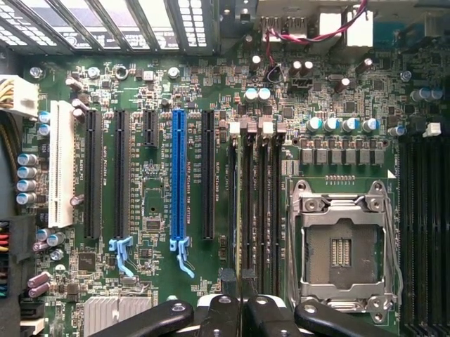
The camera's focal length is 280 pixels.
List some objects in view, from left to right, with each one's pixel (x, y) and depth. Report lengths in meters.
- silver capacitor: [22, 159]; 0.193 m
- silver capacitor: [22, 172]; 0.193 m
- silver capacitor: [22, 198]; 0.192 m
- silver capacitor: [23, 184]; 0.193 m
- silver capacitor: [36, 292]; 0.189 m
- silver capacitor: [42, 234]; 0.193 m
- silver capacitor: [43, 277]; 0.196 m
- silver capacitor: [55, 239]; 0.192 m
- silver capacitor: [58, 254]; 0.198 m
- white expansion slot: [62, 133]; 0.191 m
- black expansion slot: [93, 163]; 0.195 m
- black expansion slot: [121, 193]; 0.197 m
- black expansion slot: [150, 127]; 0.195 m
- blue expansion slot: [178, 241]; 0.190 m
- green computer motherboard: [187, 171]; 0.203 m
- black memory slot: [208, 133]; 0.197 m
- black memory slot: [232, 171]; 0.201 m
- black expansion slot: [249, 135]; 0.189 m
- black memory slot: [263, 192]; 0.202 m
- black expansion slot: [278, 139]; 0.192 m

